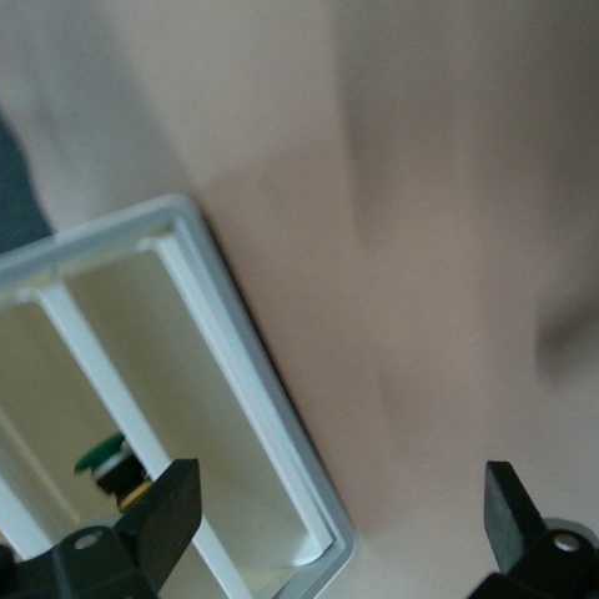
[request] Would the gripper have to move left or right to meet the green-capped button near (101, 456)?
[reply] left
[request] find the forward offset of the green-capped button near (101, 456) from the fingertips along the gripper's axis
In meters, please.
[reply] 0.146
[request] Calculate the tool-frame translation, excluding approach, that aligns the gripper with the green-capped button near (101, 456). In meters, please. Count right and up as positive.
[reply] [-0.168, -0.050]
